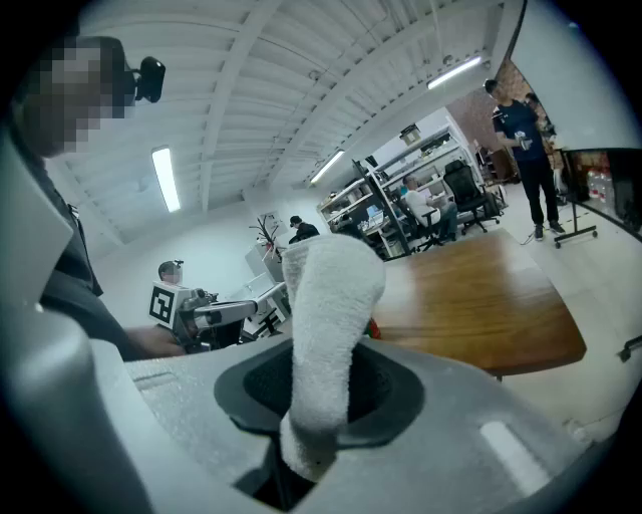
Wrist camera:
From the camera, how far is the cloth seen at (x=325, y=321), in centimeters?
7.7 cm
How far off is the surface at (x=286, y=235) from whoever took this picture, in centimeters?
338.5 cm
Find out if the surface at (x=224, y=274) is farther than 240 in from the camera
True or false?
false
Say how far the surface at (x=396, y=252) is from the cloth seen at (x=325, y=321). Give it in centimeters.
324.6 cm
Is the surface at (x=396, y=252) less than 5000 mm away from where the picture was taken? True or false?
true
